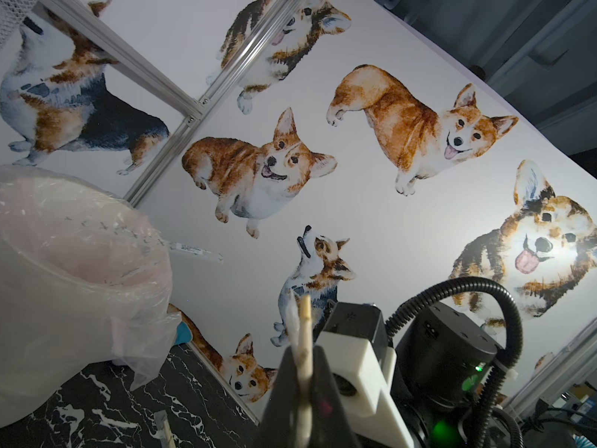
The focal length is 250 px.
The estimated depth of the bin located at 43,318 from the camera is 23.2cm.
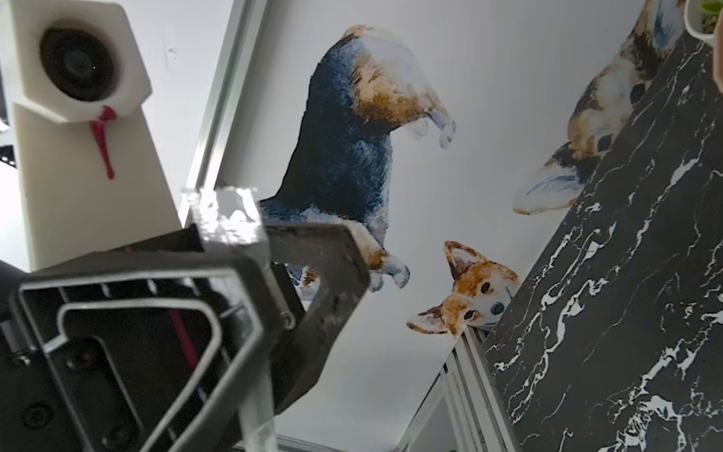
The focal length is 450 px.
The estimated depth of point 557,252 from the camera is 51.3cm.
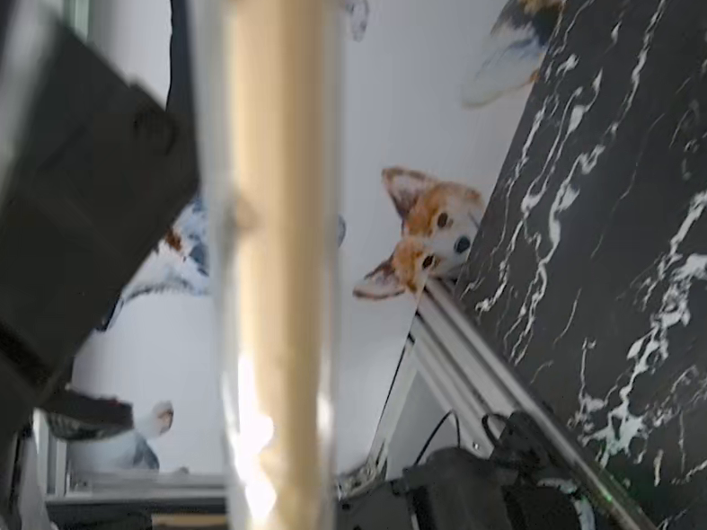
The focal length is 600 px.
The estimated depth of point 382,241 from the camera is 67.5cm.
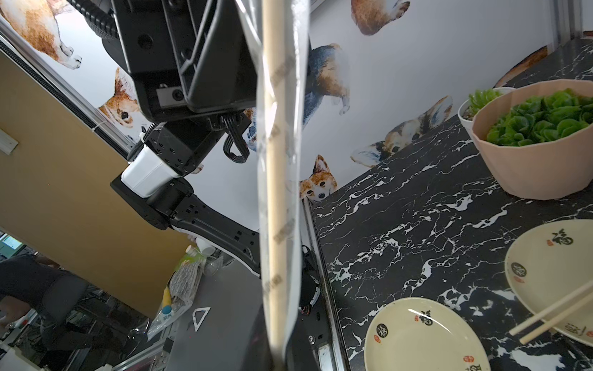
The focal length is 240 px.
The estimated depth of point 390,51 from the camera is 57.9cm.
